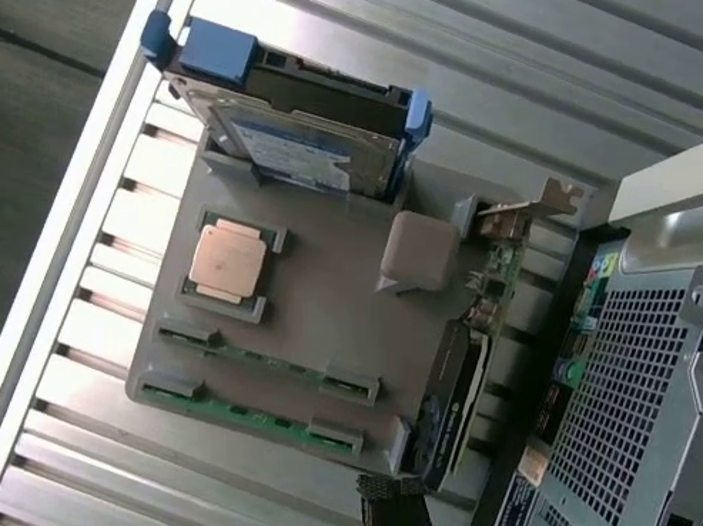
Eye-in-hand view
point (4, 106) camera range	127.0 cm
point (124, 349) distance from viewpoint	37.7 cm
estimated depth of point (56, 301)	38.0 cm
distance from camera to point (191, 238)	37.4 cm
